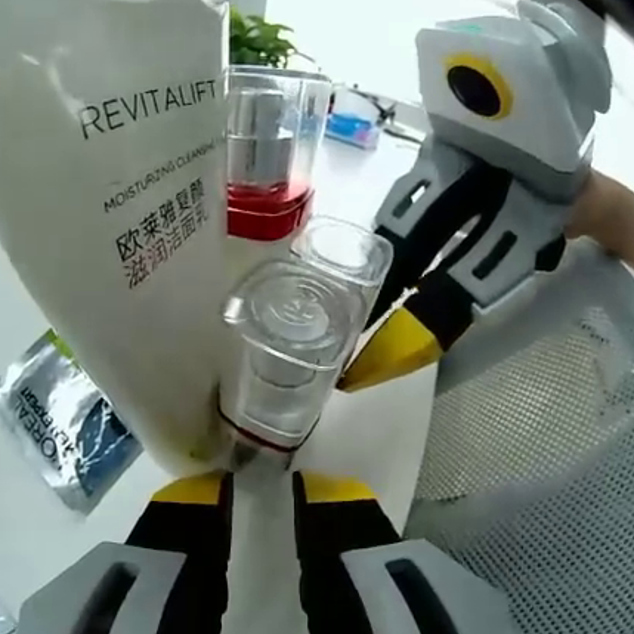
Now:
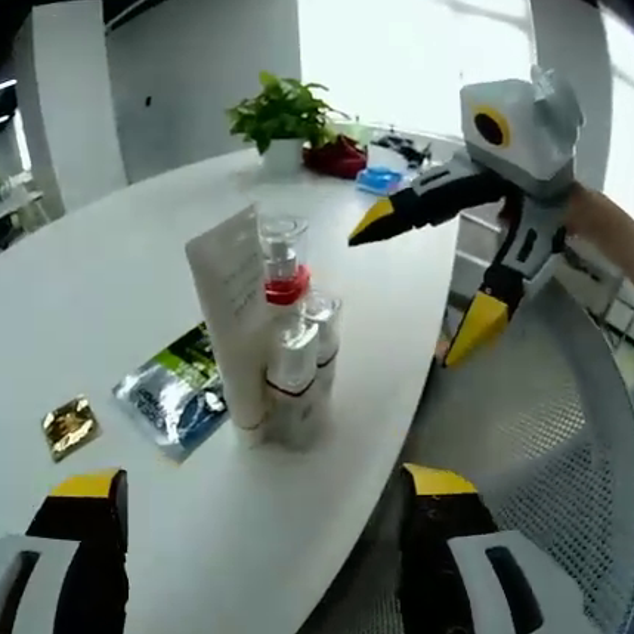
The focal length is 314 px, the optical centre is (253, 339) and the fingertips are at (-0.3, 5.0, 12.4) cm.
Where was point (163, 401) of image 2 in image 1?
[52, 409]
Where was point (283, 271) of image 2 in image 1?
[264, 165]
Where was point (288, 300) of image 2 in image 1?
[272, 232]
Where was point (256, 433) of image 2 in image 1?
[195, 467]
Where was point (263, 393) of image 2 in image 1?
[214, 426]
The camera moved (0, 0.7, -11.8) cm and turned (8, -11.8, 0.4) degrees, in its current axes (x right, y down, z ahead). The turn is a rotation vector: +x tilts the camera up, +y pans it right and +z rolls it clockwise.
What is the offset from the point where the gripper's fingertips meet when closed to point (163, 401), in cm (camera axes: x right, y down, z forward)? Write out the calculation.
Same point in image 1: (52, 409)
Lens distortion: too large to triangulate
Estimated depth: about 29.5 cm
Right of the camera: about -8.8 cm
Down from the camera: about 6.1 cm
From the fingertips = (right, down, depth) - fingertips = (-8.8, 6.1, 29.5) - (-0.3, 5.0, 12.4) = (-8.5, 1.1, 17.1) cm
If I closed now, would that point be between the fingertips? no
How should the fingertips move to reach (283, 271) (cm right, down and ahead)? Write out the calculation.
Same point in image 1: (264, 165)
Lens distortion: too large to triangulate
Estimated depth: about 19.7 cm
Right of the camera = (x - centre x) * depth / focal length = (283 - 253) * 19.7 / 314 = 1.9 cm
Down from the camera = (y - centre y) * depth / focal length = (271 - 339) * 19.7 / 314 = -4.3 cm
From the fingertips = (right, down, depth) - fingertips = (1.9, -4.3, 19.7) - (-0.3, 5.0, 12.4) = (2.2, -9.3, 7.3) cm
If I closed now, would that point be between the fingertips? no
